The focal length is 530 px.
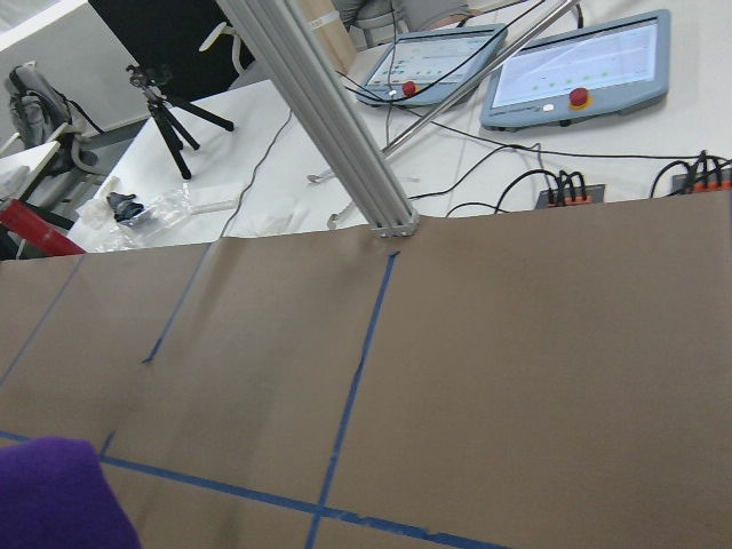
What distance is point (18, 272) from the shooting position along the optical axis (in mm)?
1284

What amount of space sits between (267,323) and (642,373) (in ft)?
1.63

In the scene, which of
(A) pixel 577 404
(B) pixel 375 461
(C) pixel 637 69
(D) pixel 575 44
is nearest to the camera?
(A) pixel 577 404

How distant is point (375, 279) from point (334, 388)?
0.531 feet

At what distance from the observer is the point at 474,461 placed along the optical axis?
0.53m

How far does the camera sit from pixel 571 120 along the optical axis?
86.2 cm

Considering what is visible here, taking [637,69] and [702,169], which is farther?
[637,69]

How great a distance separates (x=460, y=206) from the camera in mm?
888

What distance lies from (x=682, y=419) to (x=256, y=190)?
3.157 feet

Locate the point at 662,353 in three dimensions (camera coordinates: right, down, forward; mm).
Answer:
(284, 78, 507)

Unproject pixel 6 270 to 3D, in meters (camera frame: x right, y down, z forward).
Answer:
(-0.910, -0.006, 1.329)

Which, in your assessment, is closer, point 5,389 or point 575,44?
point 575,44

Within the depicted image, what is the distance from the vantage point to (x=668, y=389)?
0.49 metres

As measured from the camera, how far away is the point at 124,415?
0.81 metres

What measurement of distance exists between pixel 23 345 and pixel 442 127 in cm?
95.0

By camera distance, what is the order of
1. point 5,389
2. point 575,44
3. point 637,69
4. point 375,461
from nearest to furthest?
point 375,461
point 637,69
point 575,44
point 5,389

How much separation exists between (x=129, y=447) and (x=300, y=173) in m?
0.65

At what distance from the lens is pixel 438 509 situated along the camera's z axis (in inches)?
20.40

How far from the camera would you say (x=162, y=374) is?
824mm

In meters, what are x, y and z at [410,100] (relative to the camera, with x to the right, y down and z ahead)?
(0.087, -0.354, 1.082)

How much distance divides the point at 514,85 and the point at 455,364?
1.937ft

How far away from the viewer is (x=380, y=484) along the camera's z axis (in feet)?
1.84

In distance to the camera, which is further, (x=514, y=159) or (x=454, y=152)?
(x=454, y=152)
